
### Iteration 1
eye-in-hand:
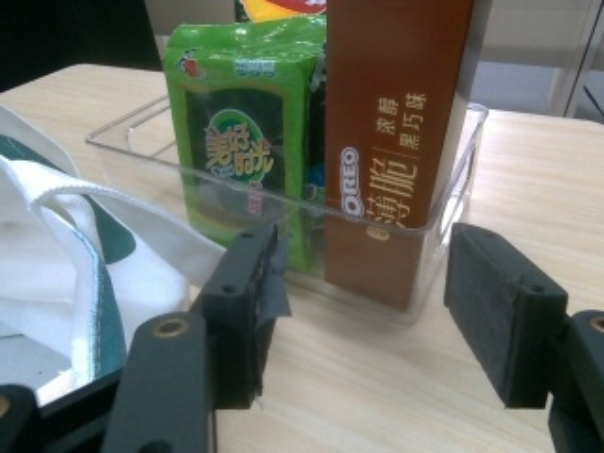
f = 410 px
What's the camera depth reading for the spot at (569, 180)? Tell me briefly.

About 0.345 m from the camera.

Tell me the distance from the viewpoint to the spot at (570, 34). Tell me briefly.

The camera is 1.265 m from the spot at (570, 34).

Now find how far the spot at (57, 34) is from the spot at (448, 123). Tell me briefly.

approx 1.543 m


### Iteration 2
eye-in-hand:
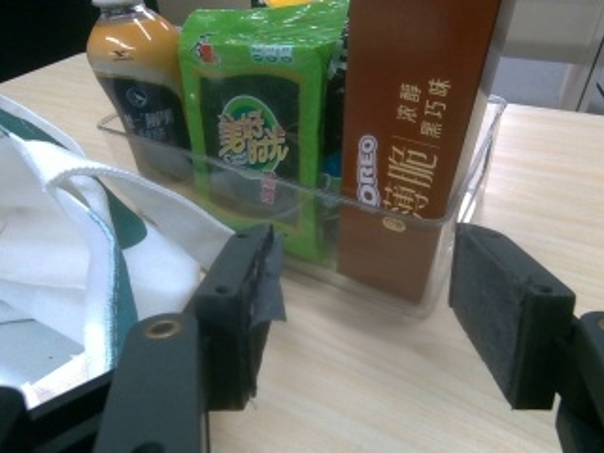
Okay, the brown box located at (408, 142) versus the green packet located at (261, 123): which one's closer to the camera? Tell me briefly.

The brown box.

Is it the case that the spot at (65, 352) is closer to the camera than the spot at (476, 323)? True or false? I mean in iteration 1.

False

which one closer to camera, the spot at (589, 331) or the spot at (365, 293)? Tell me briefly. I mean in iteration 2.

That's the spot at (589, 331).

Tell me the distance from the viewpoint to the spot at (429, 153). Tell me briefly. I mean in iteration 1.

That's 0.171 m.

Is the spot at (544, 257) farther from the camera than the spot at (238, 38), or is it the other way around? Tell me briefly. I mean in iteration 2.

The spot at (544, 257) is farther.

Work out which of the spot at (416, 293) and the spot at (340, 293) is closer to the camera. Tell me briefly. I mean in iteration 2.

That's the spot at (416, 293).

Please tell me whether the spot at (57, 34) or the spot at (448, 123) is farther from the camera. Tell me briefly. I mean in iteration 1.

I'd go with the spot at (57, 34).

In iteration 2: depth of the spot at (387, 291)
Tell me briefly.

Roughly 0.242 m from the viewpoint.

